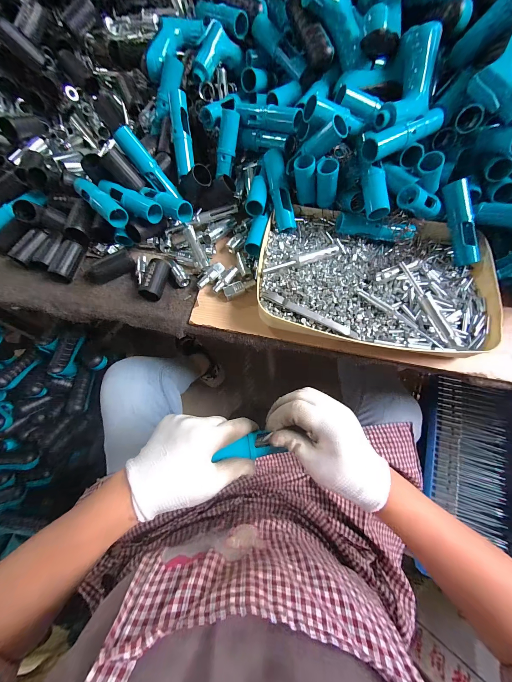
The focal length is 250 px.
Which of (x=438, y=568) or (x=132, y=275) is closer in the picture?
(x=438, y=568)

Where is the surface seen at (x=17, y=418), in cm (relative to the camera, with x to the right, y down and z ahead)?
(-58.0, 18.8, 61.1)

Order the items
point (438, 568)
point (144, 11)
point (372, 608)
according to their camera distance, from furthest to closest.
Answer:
point (144, 11)
point (438, 568)
point (372, 608)

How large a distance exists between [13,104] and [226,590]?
2.618ft

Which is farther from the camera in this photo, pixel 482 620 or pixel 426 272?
pixel 426 272

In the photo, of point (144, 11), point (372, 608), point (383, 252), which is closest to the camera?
point (372, 608)

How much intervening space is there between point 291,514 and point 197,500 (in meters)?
0.207

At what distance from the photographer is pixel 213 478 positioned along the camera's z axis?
0.253 m

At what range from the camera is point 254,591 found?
18.6 cm

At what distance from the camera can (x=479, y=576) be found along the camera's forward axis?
225 millimetres

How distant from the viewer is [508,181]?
1.142ft

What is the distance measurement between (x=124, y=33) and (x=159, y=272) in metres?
0.481

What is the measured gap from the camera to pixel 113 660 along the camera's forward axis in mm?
152

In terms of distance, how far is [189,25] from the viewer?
424 millimetres

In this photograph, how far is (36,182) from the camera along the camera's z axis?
0.403m

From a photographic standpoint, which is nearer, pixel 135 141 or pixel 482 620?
pixel 482 620

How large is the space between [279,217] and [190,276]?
0.567 ft

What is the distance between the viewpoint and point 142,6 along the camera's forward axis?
45.5cm

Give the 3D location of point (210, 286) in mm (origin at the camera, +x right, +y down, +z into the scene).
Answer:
(-73, -87, 400)

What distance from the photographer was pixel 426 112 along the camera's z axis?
342 mm

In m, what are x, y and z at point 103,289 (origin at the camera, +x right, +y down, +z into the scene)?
(-0.249, -0.084, 0.410)

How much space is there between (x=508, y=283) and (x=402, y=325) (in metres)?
0.203

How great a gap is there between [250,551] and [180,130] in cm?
58.1
